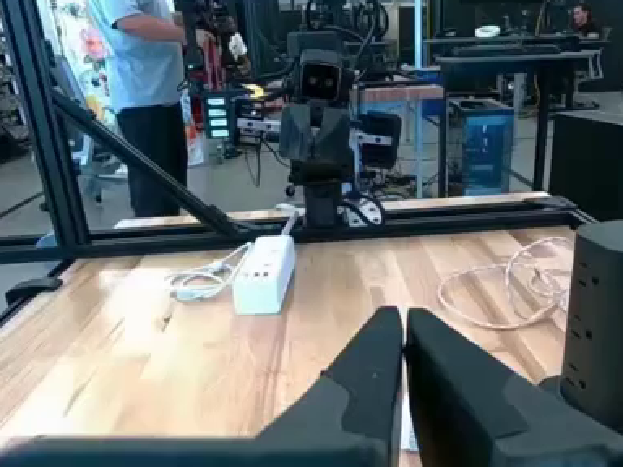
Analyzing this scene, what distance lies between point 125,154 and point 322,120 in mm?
301

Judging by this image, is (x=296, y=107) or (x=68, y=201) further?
(x=68, y=201)

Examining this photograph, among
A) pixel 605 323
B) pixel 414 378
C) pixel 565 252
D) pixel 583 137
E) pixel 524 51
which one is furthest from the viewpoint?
pixel 583 137

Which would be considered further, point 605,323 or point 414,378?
point 605,323

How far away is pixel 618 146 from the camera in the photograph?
231.6cm

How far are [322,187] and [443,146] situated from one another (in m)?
1.811

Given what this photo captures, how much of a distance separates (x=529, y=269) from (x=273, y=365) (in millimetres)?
337

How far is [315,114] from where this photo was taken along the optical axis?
0.585m

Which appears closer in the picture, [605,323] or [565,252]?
[605,323]

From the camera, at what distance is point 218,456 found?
35 mm

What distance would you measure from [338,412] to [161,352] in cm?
48.2

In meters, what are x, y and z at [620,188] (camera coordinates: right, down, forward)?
(1.464, -0.212, 2.365)

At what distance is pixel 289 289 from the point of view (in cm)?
62.2

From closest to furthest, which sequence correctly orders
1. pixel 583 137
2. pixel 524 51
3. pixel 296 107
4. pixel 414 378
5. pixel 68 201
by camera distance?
1. pixel 414 378
2. pixel 296 107
3. pixel 68 201
4. pixel 524 51
5. pixel 583 137

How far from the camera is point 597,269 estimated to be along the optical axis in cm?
29.0

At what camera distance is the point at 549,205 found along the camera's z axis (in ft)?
2.554

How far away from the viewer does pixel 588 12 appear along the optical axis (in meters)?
4.608

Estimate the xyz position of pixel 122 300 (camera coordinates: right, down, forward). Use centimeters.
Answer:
(-21.7, 7.8, 62.7)

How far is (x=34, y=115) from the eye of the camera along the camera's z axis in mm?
714

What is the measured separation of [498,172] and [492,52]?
1.848 feet

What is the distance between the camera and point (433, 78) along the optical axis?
2.314 metres

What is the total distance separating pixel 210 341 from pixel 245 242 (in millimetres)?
262

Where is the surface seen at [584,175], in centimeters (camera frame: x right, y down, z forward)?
(138.2, -29.1, 254.1)
